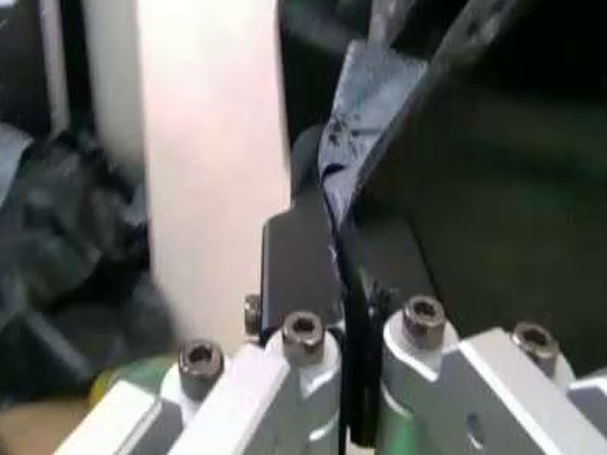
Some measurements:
Question: Estimate depth: the surface at (x=93, y=250). I need it in centimeters. Round it.
Answer: 81 cm

Question: Tell me if the surface at (x=124, y=117) is farther away than the surface at (x=56, y=157).
Answer: yes

Question: Could you check which is nearer to the camera, the surface at (x=67, y=86) or the surface at (x=146, y=339)?
Answer: the surface at (x=146, y=339)

